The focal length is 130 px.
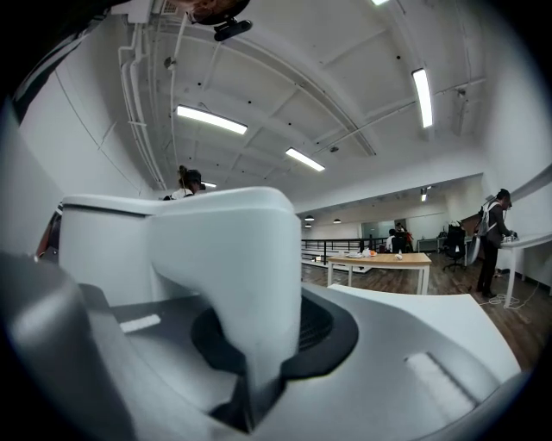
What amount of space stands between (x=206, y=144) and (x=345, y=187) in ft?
13.978

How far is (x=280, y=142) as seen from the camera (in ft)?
10.305

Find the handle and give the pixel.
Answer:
(228, 276)

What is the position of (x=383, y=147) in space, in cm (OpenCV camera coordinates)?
(266.9, -179.6, 253.6)

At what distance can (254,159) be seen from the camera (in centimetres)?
400.4

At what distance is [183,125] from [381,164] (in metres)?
5.096

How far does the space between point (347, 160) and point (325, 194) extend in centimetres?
127.4

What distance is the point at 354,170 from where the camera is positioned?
3.369 meters

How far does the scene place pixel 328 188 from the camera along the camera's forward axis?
13.391 ft

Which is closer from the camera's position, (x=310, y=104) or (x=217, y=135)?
(x=310, y=104)

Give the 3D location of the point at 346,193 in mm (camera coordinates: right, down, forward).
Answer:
(2009, -732, 3569)

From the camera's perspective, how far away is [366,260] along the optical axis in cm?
113.5

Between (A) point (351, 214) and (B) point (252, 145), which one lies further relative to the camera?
(A) point (351, 214)

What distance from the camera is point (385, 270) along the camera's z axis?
2.731 m

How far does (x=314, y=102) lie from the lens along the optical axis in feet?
6.121

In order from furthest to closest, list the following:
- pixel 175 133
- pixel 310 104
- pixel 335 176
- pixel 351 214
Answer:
pixel 351 214, pixel 335 176, pixel 175 133, pixel 310 104

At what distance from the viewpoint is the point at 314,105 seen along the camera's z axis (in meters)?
1.943

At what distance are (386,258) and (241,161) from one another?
14.816 feet
